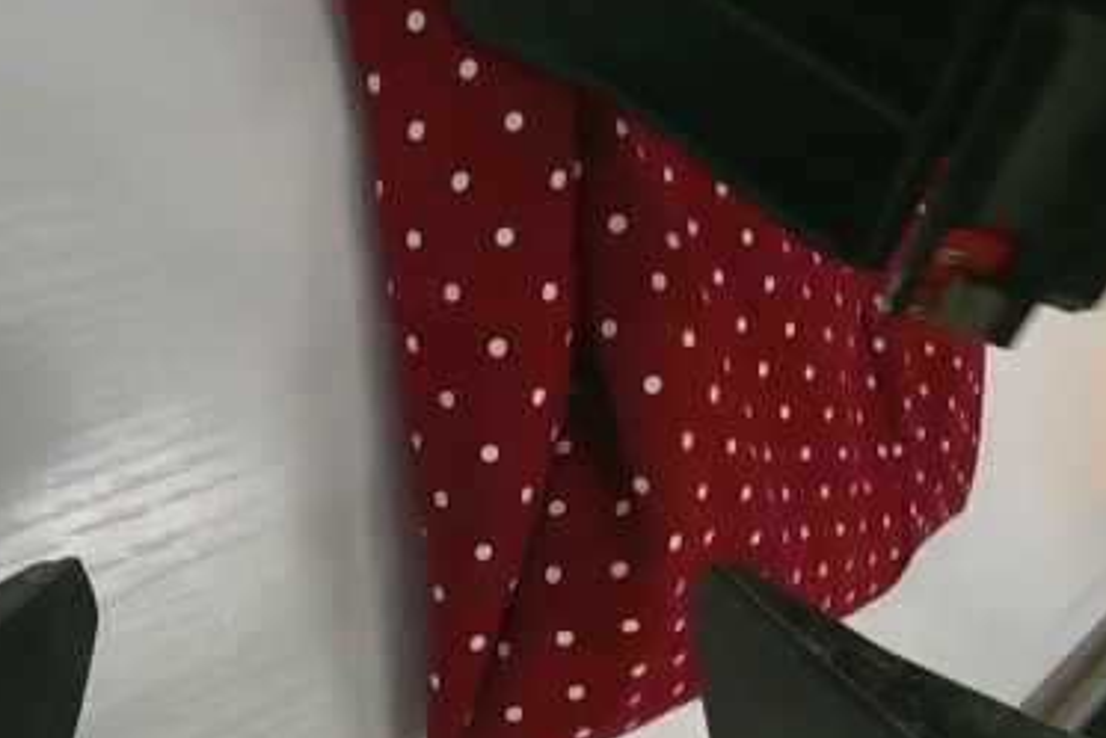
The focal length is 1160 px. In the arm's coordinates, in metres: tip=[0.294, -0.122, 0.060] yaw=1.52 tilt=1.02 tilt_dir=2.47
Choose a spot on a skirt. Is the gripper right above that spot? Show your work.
Skirt: pixel (517, 324)
Spot straight below the gripper: (168, 528)
Error right in the picture: about 0.058 m
Error up in the picture: about 0.032 m
Picture right, in the arm's axes = (cos(yaw), sin(yaw)) = (cos(1.52), sin(1.52)) = (0.051, 0.999)
Picture up, in the arm's axes = (-sin(yaw), cos(yaw)) = (-0.999, 0.051)
Move = error right * picture right + error up * picture up = 0.058 * (0.051, 0.999) + 0.032 * (-0.999, 0.051) = (-0.029, 0.060) m
Goal = tip + move = (0.294, -0.122) + (-0.029, 0.060) = (0.265, -0.062) m
Distance to move = sqrt((-0.029)^2 + 0.060^2) = 0.067 m
Lined up (within 0.02 m)? 0.067 >= 0.02, so no
